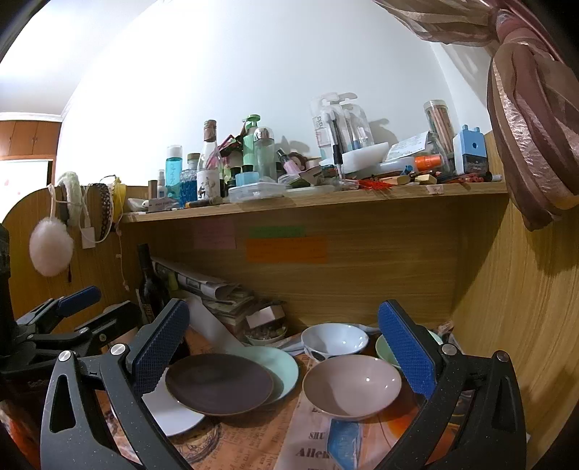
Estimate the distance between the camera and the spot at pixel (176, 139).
Roughly 62.3cm.

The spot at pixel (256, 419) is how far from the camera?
Roughly 27.2cm.

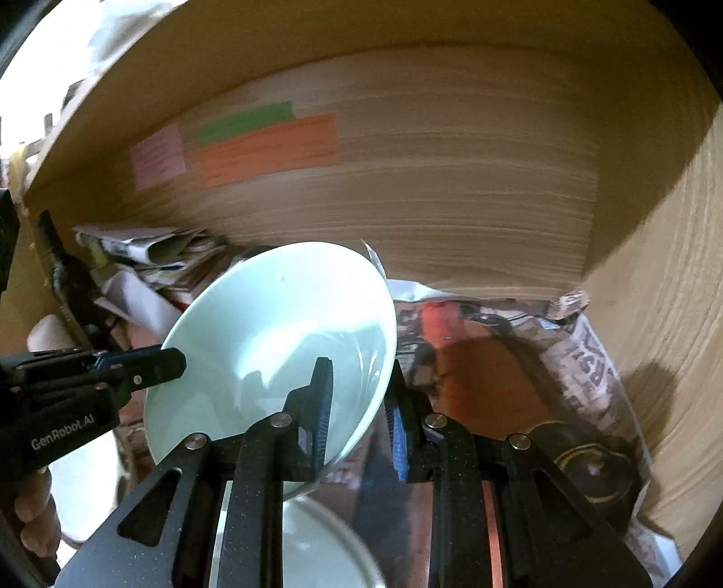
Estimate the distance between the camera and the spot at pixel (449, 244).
Roughly 32.2cm.

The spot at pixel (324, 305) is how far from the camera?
Roughly 16.5cm.

